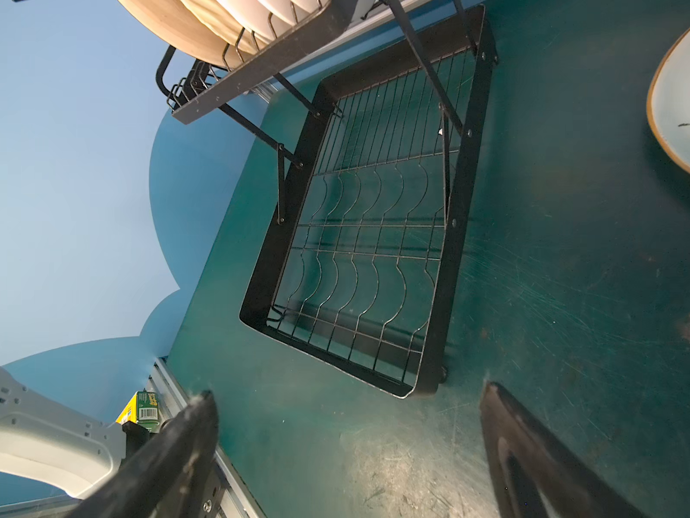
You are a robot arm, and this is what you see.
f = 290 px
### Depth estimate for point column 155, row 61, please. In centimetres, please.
62.1 centimetres

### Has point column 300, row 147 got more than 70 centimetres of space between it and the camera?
No

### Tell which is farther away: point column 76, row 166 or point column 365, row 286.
Point column 76, row 166

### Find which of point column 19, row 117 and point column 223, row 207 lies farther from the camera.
Point column 223, row 207

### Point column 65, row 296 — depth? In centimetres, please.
59.1 centimetres

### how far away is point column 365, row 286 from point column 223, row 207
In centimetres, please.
56.0 centimetres

